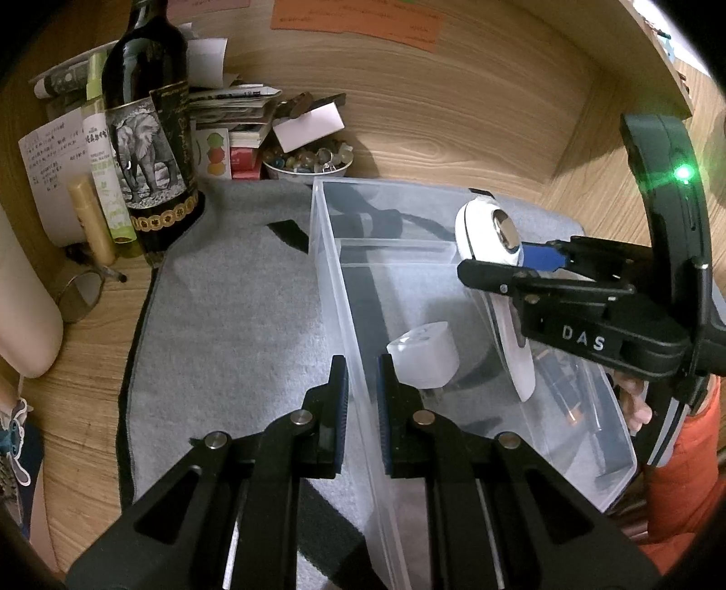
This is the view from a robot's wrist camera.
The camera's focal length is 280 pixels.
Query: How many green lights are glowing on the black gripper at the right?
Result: One
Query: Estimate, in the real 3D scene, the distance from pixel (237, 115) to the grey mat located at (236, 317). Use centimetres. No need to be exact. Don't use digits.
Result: Eighteen centimetres.
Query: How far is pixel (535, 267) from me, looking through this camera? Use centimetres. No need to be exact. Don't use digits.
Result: Seventeen centimetres.
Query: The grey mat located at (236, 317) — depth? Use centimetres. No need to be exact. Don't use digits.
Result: Nineteen centimetres.
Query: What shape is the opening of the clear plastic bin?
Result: Rectangular
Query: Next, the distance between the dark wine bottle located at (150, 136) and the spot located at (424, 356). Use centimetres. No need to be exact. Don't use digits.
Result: Twenty-three centimetres.
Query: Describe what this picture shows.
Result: A black gripper marked DAS holds a white object over a clear plastic bin on a grey mat, with the black jaws of another gripper in the foreground and a dark bottle and assorted clutter behind.
